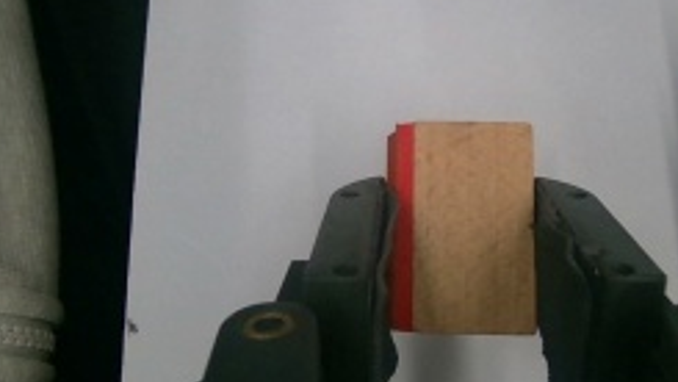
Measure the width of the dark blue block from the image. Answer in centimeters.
Dark blue block not visible.

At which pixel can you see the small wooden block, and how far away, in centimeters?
466,222, 8.4 cm

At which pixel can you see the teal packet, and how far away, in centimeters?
Not in view.

